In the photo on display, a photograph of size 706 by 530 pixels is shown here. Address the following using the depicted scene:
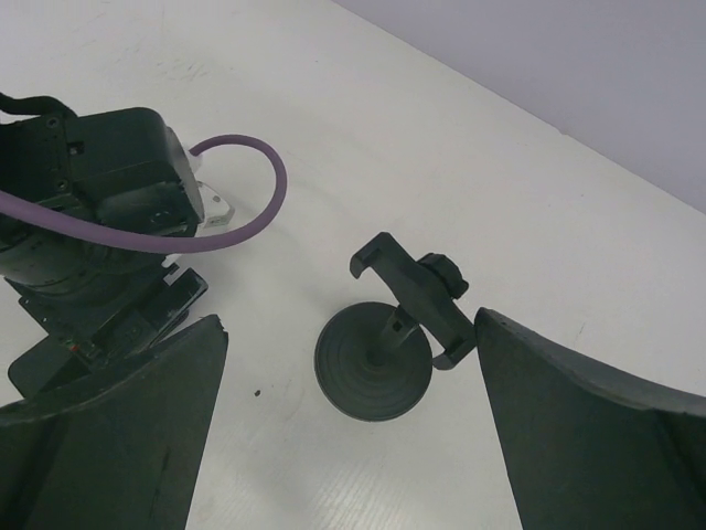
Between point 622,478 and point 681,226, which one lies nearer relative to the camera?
point 622,478

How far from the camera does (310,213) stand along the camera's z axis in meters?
0.468

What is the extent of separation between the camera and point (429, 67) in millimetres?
585

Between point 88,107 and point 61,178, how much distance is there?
0.364m

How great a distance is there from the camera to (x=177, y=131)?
1.606ft

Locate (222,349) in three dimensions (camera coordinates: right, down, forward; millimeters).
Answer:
(-45, 27, 146)

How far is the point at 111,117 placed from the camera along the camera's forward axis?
214 mm

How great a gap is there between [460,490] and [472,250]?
24.2 cm

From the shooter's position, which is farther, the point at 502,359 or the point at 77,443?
the point at 502,359

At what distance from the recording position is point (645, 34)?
1.448ft

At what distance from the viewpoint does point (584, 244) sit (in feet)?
1.639

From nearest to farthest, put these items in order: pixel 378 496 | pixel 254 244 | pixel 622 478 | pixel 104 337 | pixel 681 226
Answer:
pixel 622 478, pixel 104 337, pixel 378 496, pixel 254 244, pixel 681 226

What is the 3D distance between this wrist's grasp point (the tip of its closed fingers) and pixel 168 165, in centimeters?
13.0

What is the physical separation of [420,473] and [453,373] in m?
0.096

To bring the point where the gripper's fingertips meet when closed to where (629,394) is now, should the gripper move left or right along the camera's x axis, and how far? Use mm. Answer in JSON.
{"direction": "right", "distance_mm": 51}

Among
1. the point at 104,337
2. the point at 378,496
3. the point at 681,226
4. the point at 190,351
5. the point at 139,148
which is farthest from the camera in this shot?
the point at 681,226

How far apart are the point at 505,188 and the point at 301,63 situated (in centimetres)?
30.6

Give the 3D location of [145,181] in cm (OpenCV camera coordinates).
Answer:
(-10.4, -4.4, 21.3)

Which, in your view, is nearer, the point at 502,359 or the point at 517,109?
the point at 502,359

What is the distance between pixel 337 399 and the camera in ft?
1.266

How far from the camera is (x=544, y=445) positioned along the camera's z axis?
0.318 ft

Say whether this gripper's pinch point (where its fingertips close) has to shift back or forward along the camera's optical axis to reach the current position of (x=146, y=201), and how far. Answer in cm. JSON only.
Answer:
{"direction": "forward", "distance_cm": 7.3}

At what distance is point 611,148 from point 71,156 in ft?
1.934

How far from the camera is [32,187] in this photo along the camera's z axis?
19.4 centimetres

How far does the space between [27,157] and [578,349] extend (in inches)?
18.83

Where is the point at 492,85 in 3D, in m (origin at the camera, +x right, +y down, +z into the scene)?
(0.187, -0.251, 0.579)

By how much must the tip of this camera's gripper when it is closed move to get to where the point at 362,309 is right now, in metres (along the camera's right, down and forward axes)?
(0.009, 0.020, 0.272)
